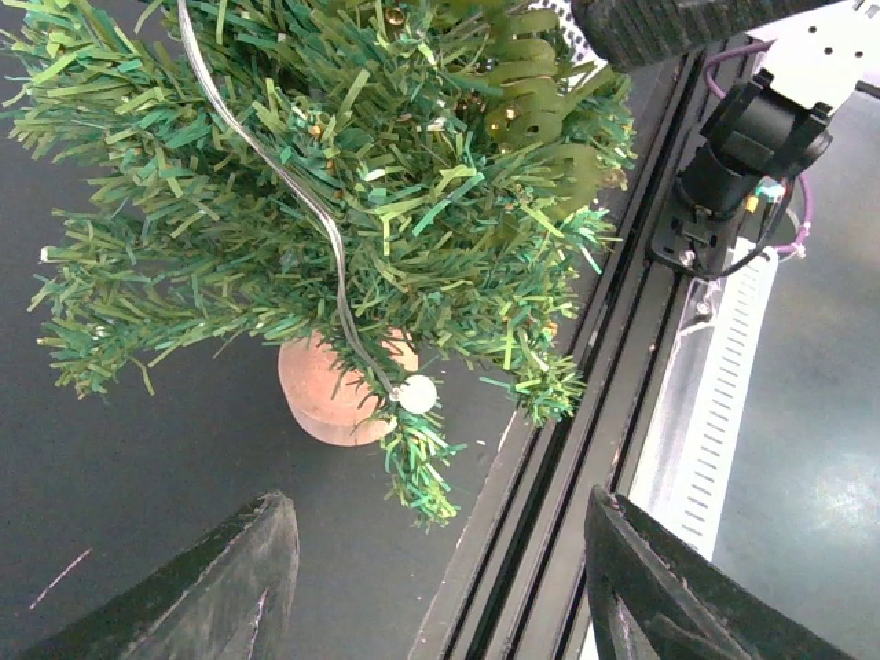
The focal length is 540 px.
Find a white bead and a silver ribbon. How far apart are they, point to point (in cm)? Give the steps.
White bead: at (417, 391), depth ≈ 21.5 cm
Silver ribbon: at (190, 44), depth ≈ 12.2 cm
Difference across the image ≈ 10.0 cm
Depth difference = 21.5 - 12.2 = 9.3 cm
Straight-line distance = √(difference across the image² + depth difference²) = √(10.0² + 9.3²) = 13.7 cm
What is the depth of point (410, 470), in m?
0.20
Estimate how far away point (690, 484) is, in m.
0.41
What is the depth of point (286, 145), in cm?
12.4
